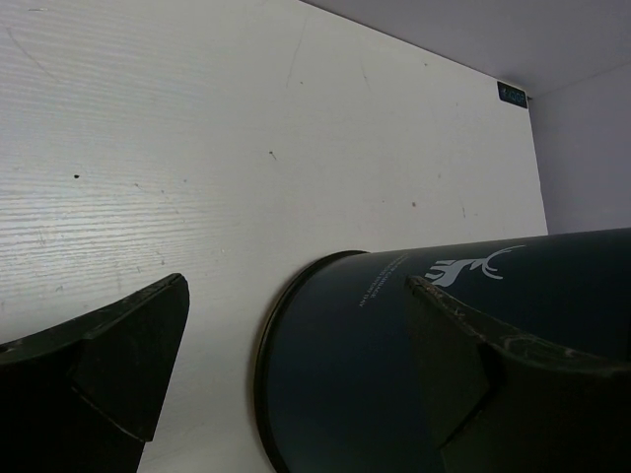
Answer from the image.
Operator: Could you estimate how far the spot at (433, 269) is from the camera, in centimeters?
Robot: 23.0
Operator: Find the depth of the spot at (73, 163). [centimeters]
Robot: 25.8
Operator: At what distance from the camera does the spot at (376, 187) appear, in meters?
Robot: 0.439
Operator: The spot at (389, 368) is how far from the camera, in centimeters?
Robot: 20.3
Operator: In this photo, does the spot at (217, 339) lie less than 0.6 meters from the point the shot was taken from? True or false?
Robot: True
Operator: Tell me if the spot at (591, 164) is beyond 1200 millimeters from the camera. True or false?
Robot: False
